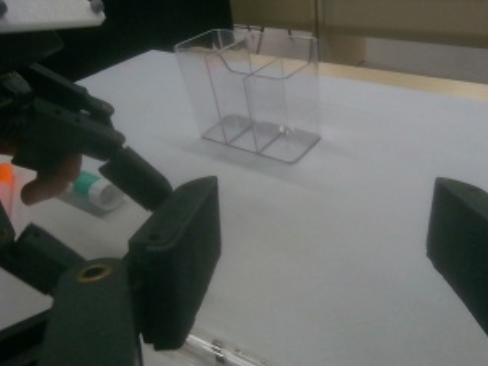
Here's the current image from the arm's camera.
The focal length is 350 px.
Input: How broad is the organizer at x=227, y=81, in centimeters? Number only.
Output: 13.3
